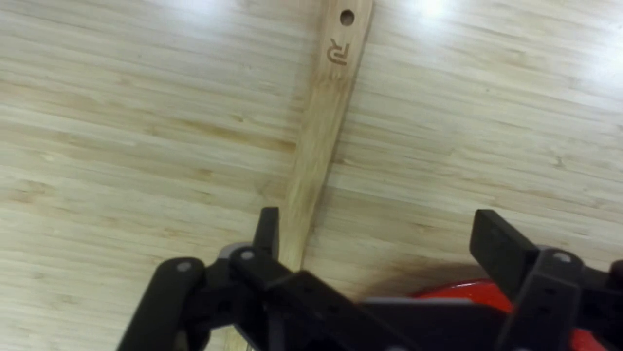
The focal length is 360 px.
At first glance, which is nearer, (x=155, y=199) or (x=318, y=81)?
(x=318, y=81)

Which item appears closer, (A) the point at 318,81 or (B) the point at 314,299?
(B) the point at 314,299

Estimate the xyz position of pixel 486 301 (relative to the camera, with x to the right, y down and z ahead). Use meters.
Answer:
(0.124, 0.087, 0.252)

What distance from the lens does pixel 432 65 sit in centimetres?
21.2

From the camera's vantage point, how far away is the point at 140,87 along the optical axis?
217 millimetres

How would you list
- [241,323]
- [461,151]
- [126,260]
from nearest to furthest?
[241,323] → [461,151] → [126,260]

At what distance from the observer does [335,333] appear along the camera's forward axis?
7.6 centimetres

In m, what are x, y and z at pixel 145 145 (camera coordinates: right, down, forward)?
(-0.106, -0.021, 0.229)

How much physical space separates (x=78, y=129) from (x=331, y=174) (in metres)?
0.16

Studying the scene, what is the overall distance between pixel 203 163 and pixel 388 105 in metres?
0.12

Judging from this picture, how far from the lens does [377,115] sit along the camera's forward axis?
22.2 centimetres

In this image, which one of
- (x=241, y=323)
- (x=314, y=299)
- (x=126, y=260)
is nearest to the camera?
(x=314, y=299)

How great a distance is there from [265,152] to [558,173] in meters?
0.19

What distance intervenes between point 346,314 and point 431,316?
2.4 cm

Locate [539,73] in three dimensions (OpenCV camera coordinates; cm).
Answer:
(13.6, -6.1, 21.3)

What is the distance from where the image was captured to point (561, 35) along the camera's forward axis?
0.20 meters

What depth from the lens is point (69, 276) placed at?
26.2 cm

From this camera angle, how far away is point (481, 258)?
0.500ft

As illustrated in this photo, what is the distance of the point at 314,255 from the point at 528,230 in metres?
0.15

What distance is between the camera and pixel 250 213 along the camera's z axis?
245mm

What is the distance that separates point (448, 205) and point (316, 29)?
0.469ft

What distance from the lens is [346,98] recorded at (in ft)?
0.72
